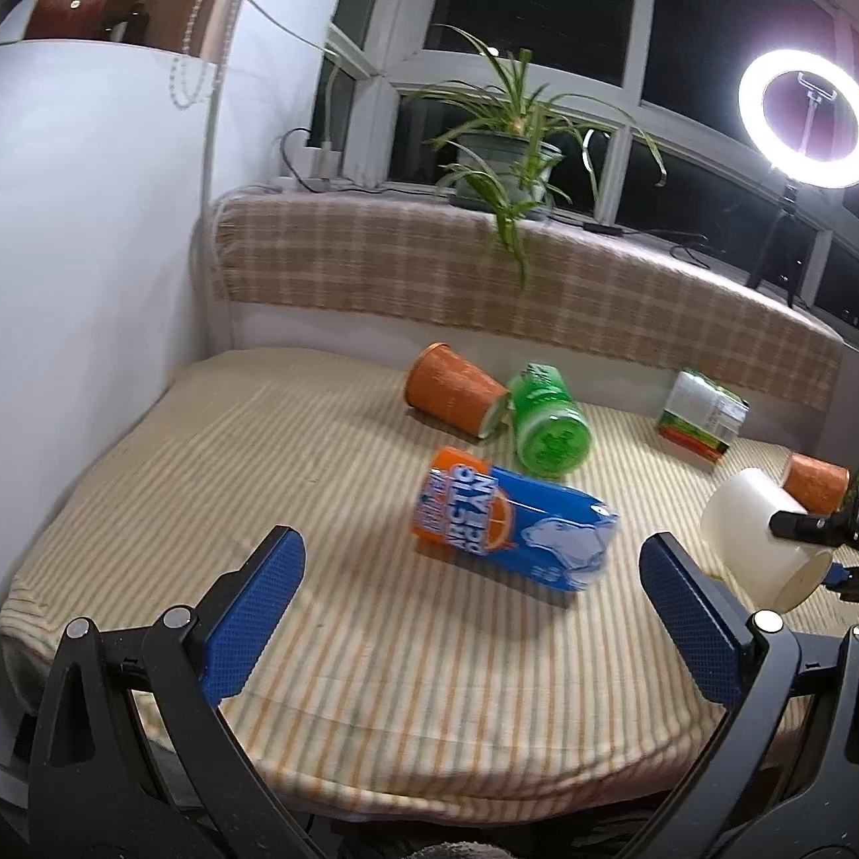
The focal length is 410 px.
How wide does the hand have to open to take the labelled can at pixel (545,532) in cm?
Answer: 5.7 cm
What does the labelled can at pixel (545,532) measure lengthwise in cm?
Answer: 11.7 cm
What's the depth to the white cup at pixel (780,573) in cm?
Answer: 18.0 cm
